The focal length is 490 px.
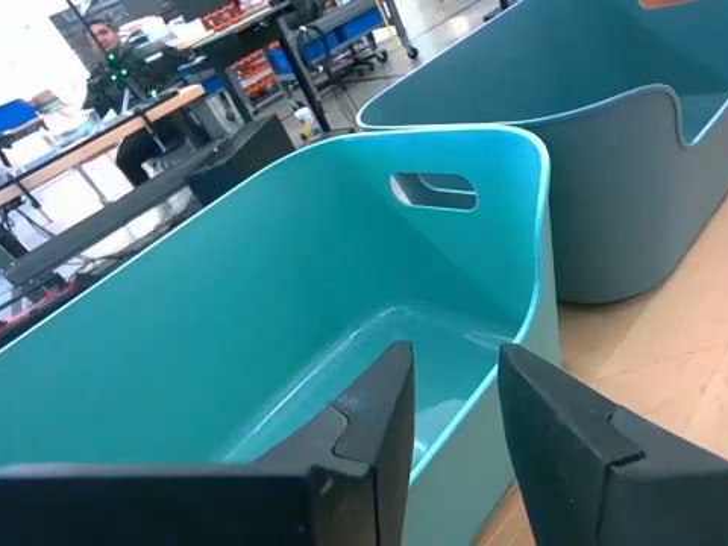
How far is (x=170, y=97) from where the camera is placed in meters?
2.093

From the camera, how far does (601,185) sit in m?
0.197

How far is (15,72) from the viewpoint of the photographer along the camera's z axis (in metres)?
3.365

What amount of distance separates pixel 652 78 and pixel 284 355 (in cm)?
36.5

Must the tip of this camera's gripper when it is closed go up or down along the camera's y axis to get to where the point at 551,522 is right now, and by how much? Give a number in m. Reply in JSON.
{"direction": "down", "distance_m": 0.019}

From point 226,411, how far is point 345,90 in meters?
4.303

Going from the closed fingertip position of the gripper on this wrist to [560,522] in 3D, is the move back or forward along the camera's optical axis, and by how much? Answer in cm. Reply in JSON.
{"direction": "back", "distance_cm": 3.7}

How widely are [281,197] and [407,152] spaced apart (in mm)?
86

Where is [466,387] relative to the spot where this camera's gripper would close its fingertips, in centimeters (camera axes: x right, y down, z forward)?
(3.3, 4.0, 14.6)

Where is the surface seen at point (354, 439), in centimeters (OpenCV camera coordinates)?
(-0.1, 2.2, 6.4)

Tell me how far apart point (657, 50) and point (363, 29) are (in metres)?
4.265

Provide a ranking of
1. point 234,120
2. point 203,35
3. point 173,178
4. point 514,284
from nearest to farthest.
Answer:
point 514,284 → point 173,178 → point 203,35 → point 234,120

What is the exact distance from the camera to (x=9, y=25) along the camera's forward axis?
129.95 inches

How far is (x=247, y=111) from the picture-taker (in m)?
2.882

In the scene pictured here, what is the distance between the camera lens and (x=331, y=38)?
4043 millimetres

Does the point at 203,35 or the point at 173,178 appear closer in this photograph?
the point at 173,178

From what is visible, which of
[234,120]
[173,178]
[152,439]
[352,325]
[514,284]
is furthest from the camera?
[234,120]

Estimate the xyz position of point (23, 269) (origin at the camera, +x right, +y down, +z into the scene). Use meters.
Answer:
(-1.496, -0.016, 2.307)

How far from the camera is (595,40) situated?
1.301 feet

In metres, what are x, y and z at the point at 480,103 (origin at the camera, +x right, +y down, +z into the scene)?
(0.089, -0.129, 0.368)

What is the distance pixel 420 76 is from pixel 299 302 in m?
0.174

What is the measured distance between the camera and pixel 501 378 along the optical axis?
0.099 m

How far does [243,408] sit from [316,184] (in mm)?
138

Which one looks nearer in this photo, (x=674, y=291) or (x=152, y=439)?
(x=674, y=291)

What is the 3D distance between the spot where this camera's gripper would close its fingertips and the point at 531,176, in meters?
0.100

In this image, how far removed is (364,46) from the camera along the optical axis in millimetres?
4309

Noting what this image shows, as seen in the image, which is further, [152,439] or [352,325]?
[352,325]
